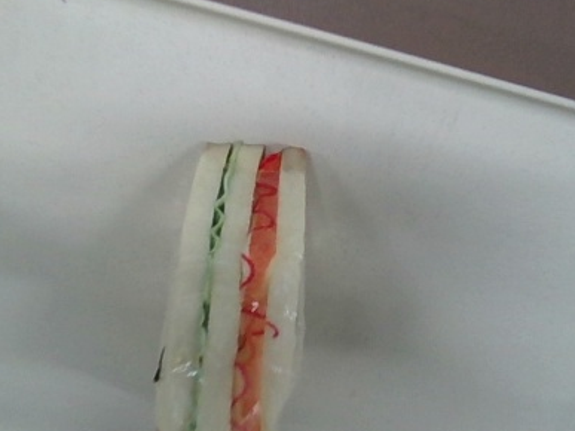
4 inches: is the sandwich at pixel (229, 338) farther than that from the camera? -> yes
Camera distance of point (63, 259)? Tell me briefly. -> Around 11.0 inches.
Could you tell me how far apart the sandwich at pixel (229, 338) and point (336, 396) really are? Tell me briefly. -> My estimate is 4.8 inches.
